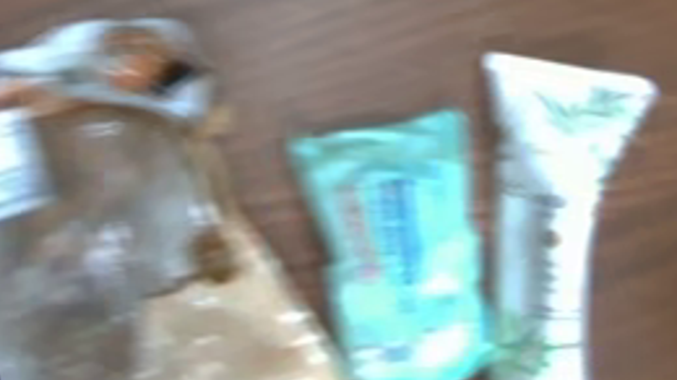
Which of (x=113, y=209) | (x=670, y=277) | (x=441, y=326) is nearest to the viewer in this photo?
(x=113, y=209)

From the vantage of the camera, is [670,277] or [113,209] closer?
[113,209]

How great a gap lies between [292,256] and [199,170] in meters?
0.06

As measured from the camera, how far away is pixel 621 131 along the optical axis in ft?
1.24

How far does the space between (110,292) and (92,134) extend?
2.60 inches

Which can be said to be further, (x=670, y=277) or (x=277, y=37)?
(x=670, y=277)

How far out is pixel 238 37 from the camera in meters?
0.39

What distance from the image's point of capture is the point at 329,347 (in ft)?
1.33

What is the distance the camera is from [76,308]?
364 millimetres

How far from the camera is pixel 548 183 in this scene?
375 millimetres

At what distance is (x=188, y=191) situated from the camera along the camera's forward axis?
36.7 centimetres

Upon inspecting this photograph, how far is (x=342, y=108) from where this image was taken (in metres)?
0.40

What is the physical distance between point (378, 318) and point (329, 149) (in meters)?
0.08

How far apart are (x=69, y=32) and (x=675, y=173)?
0.30 m

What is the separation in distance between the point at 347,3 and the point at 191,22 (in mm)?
71

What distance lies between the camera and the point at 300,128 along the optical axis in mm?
397

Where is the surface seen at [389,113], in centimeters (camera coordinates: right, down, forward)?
(2.5, -3.7, 40.2)

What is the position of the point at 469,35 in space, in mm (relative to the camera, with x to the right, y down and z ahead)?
(65, -76, 405)

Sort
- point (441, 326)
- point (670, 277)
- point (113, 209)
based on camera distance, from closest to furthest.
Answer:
point (113, 209) < point (441, 326) < point (670, 277)

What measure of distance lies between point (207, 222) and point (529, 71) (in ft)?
0.53

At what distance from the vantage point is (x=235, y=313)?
377 mm

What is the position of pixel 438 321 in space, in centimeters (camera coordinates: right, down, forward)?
(4.6, 5.9, 38.6)
